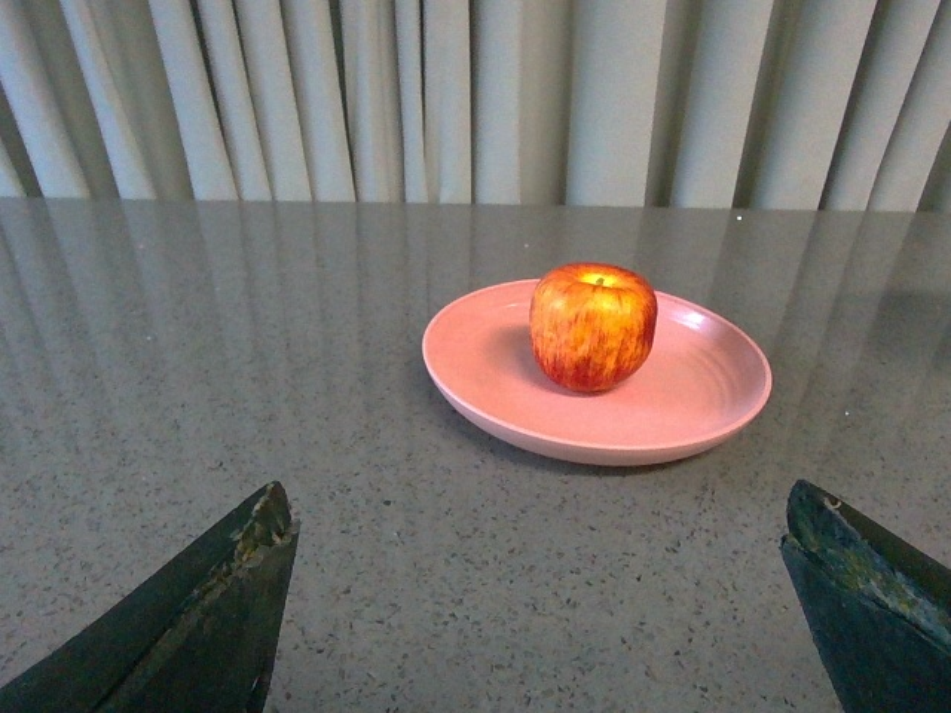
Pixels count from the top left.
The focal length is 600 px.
- Along the approach direction, how far must the gripper still advance to reach the plate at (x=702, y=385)? Answer in millimeters.
- 215 mm
- Does the plate sit on the left-hand side of the gripper in this picture?
- no
- To grab the apple, do I steer left or right?
- right
- How far ahead of the fingertips is the apple, measured along the gripper's pointing direction? Answer in millimeters.
- 196 mm
